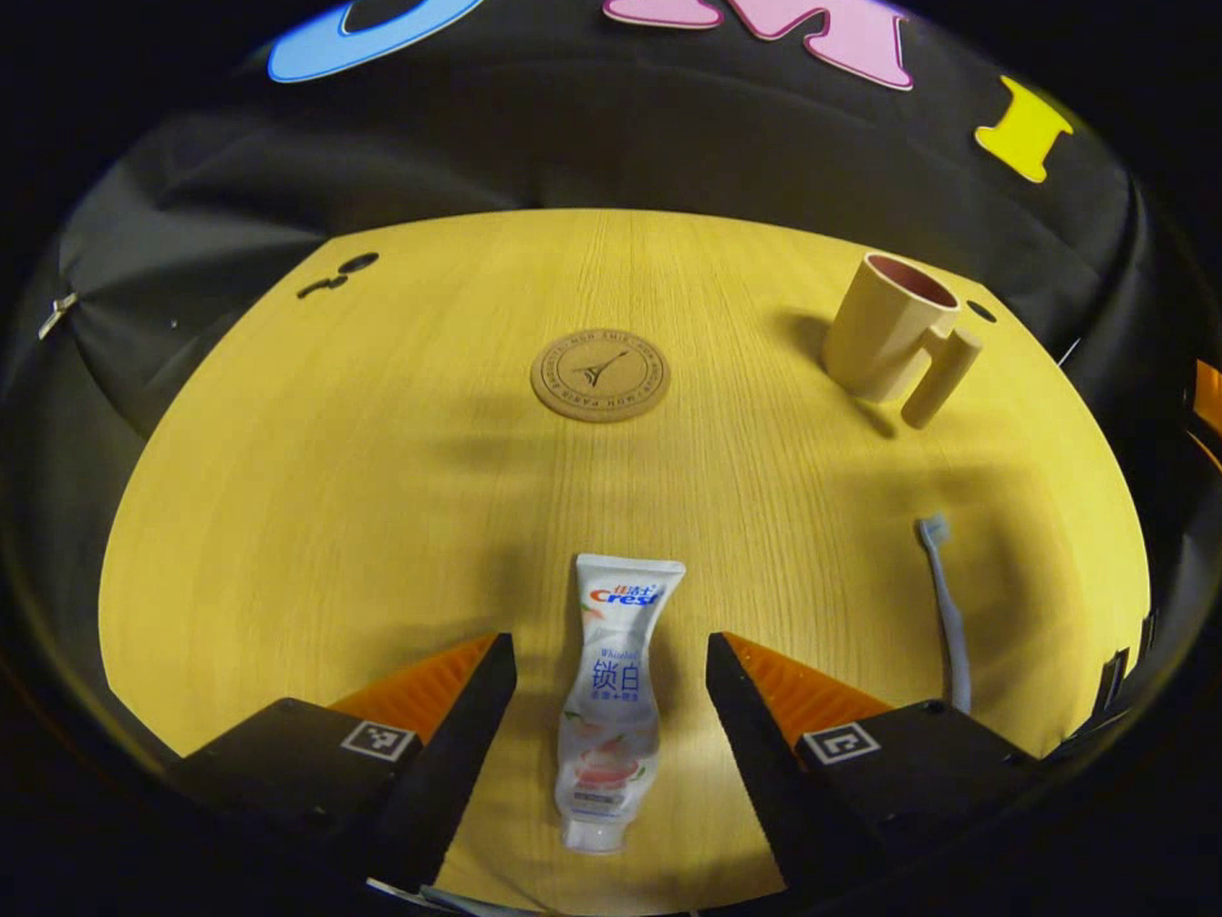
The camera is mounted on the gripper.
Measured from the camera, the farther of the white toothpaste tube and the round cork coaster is the round cork coaster.
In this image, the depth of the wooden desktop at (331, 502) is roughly 19 centimetres.
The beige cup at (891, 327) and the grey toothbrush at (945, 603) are 19 centimetres apart.
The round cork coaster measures 9 centimetres across.
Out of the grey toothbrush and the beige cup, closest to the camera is the grey toothbrush.
